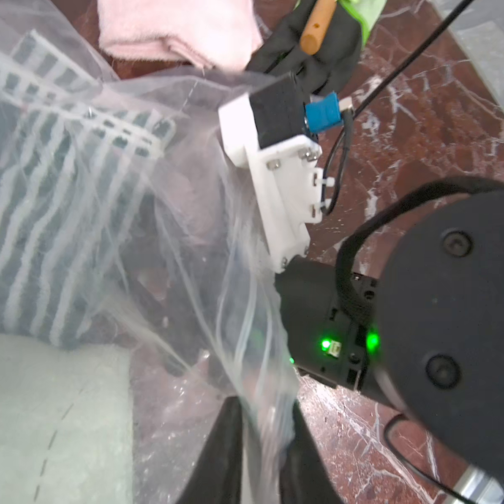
Query: Shift the hand to face the towel seen at column 201, row 31: how much over and up or down? Measure in cm. No need to be exact.
Result: left by 6 cm, up by 14 cm
Query: How deep is the towel seen at column 201, row 31 relative to the fingertips, in the gripper's pointing direction? Measure in cm. No need to be exact.
Result: 27 cm
